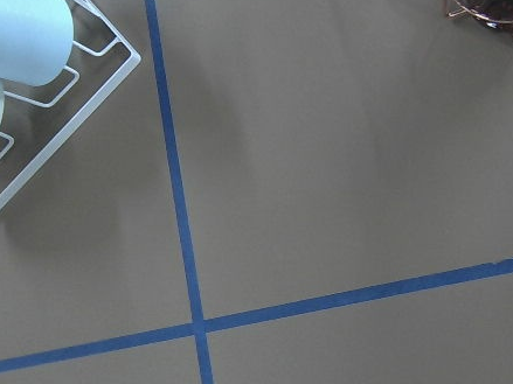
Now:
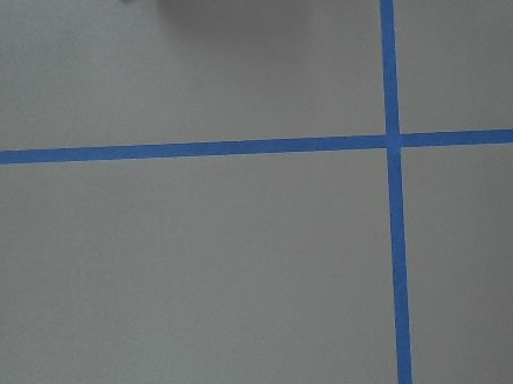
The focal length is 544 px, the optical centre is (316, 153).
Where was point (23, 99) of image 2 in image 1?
out of view
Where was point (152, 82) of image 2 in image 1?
[6, 303]
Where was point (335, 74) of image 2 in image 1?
[145, 272]
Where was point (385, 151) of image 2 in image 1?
[193, 338]
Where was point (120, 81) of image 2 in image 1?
out of view
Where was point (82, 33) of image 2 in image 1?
out of view
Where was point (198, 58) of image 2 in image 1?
[38, 277]
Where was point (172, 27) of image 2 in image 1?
[17, 252]
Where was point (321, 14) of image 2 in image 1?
[129, 221]
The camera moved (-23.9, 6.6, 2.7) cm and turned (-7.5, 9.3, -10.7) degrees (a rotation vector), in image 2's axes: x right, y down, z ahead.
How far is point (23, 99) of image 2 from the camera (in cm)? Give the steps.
In image 1: out of view, so can't triangulate
Estimated depth ≈ 41.5 cm
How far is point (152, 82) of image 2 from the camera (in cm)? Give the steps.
In image 1: (6, 303)
Lens distortion: small
With the camera's turn undone = (6, 303) rotated by (7.5, -9.3, 10.7) degrees = (-134, 168)
Shift in x = -134 - 152 = -286 px
Pixels from centre = -134 - 316 = -450 px
Depth = (focal length × move right - pixels from centre × move ahead) / shift = (544 × (-23.9) - (-450) × 2.7) / (-286) = (-13001.6 - (-1215)) / (-286) = -11786.6 / (-286) = 41.2 cm
